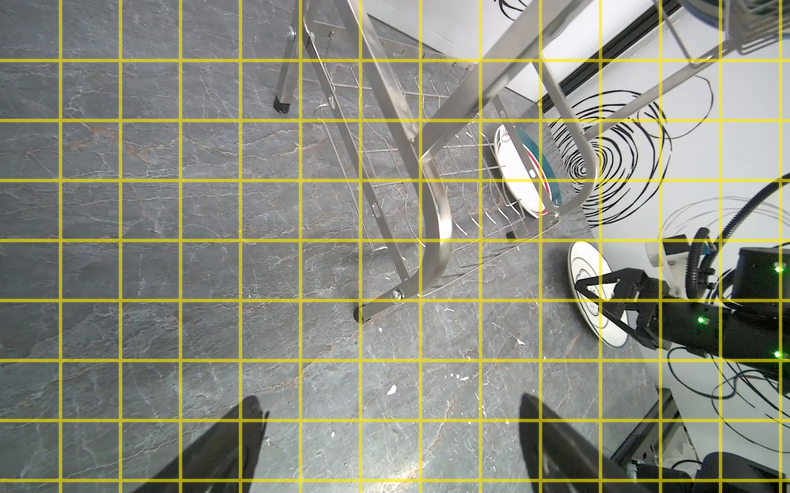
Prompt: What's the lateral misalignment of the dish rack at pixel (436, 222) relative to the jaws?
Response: 2.7 centimetres to the right

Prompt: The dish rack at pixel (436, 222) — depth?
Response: 16.1 centimetres

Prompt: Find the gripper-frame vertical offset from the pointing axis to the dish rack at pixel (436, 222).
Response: 2.9 centimetres up

